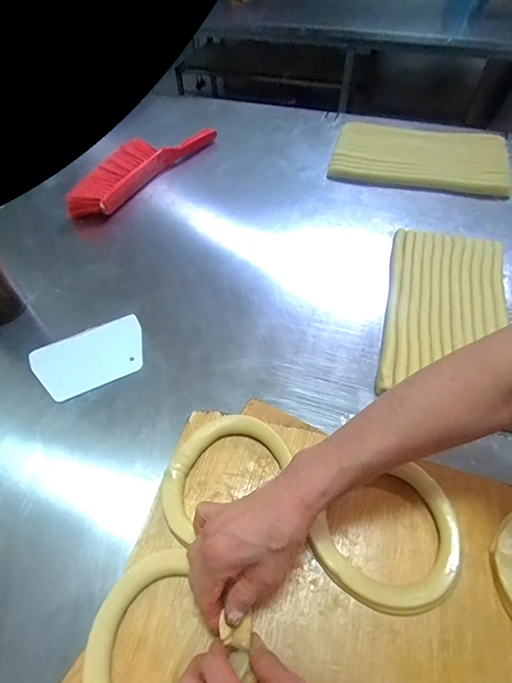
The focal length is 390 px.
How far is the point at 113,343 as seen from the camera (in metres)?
0.55

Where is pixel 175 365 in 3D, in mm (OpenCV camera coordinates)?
(-110, 33, 531)

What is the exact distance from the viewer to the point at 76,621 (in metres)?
0.36

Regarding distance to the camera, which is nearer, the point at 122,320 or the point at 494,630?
the point at 494,630

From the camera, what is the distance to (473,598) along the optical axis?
359 millimetres

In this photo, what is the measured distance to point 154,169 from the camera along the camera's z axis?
0.81 meters

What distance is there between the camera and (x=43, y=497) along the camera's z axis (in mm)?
428

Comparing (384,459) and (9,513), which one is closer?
(384,459)

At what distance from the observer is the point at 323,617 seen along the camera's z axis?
1.169ft

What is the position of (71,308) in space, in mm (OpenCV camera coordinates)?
(-304, -54, 641)

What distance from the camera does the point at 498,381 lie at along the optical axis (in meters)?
0.29

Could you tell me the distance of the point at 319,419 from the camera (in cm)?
48.0

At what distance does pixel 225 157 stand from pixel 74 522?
77.3cm

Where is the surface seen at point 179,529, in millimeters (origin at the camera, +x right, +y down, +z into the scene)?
(-76, 187, 390)

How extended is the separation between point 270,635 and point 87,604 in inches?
6.87

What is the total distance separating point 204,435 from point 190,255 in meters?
0.36

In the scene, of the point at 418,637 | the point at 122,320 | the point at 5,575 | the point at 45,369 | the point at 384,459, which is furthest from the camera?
the point at 122,320

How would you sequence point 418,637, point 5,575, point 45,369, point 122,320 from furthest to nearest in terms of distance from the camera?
point 122,320, point 45,369, point 5,575, point 418,637

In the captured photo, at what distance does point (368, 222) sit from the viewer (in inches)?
28.85

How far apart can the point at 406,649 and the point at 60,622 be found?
12.26 inches

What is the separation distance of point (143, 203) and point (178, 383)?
460 mm

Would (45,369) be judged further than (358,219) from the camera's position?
No

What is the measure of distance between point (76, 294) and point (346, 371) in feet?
1.47
